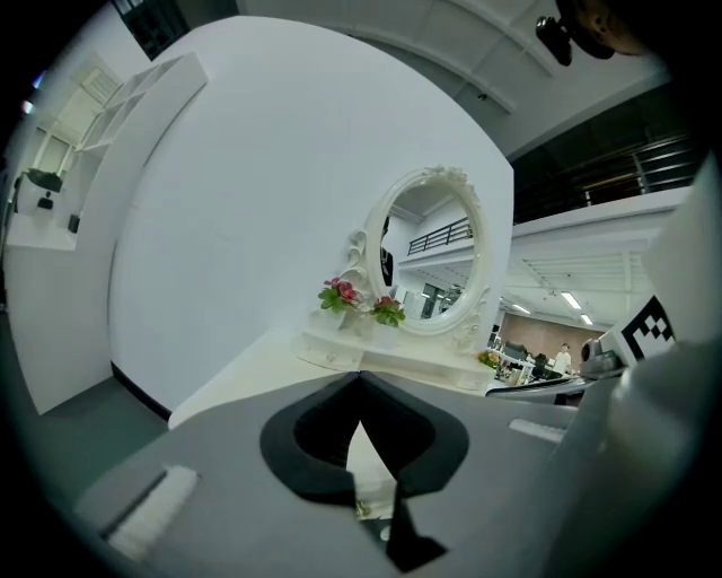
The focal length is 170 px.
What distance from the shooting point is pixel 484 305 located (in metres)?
0.621

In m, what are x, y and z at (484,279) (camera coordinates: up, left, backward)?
(0.037, -0.512, -0.620)

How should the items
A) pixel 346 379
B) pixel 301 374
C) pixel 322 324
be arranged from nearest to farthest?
1. pixel 346 379
2. pixel 301 374
3. pixel 322 324

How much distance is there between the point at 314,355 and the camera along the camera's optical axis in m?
0.407

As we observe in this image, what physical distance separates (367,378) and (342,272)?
0.448 metres

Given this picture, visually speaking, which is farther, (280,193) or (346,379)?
(280,193)

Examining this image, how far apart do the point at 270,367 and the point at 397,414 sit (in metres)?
0.363

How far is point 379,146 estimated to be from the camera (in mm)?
550

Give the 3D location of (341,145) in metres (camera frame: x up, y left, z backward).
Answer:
(0.539, 0.076, -0.525)

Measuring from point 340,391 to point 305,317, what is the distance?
0.485 m

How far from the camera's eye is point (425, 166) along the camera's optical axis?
590 mm

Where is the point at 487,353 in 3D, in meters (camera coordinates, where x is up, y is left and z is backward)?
(-0.280, -0.537, -0.602)

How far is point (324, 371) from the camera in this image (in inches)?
15.44

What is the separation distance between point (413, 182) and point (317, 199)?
0.348 m

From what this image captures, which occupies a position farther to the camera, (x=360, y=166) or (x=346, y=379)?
(x=360, y=166)

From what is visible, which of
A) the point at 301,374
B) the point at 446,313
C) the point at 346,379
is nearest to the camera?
the point at 346,379

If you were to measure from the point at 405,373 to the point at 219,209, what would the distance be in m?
0.844

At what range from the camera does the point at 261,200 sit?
489 millimetres

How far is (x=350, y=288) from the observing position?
0.460 meters

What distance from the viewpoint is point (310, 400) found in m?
0.071

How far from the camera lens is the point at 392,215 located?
57.3 centimetres

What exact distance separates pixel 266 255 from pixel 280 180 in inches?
10.61
